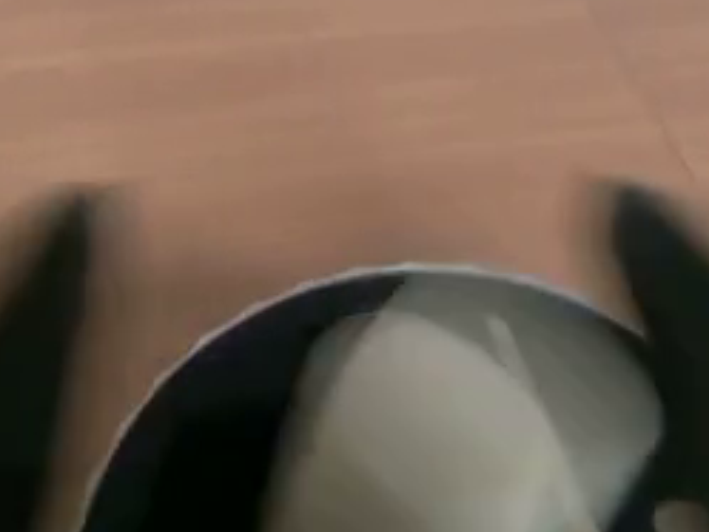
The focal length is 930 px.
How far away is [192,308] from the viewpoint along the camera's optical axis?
1.374 ft

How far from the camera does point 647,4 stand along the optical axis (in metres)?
0.549

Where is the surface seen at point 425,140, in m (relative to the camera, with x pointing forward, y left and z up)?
(0.486, -0.036, 0.065)

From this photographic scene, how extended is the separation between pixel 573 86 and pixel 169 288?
242 millimetres

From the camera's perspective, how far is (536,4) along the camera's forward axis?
551mm

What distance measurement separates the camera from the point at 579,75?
513 millimetres

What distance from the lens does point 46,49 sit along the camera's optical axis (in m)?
0.527

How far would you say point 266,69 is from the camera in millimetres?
523

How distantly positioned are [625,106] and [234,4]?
0.767 ft

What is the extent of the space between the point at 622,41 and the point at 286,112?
192mm

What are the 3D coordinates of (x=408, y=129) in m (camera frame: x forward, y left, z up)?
(0.490, -0.027, 0.072)

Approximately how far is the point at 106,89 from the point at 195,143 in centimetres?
6.7

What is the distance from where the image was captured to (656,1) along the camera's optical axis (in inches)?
21.69

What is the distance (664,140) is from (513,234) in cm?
10.1

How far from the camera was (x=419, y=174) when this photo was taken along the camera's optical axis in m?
0.472

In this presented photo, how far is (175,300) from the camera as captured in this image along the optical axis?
42.2 cm

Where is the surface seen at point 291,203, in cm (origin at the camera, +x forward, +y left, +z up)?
(46.4, 3.2, 3.2)

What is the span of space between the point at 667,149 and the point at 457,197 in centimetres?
11.0
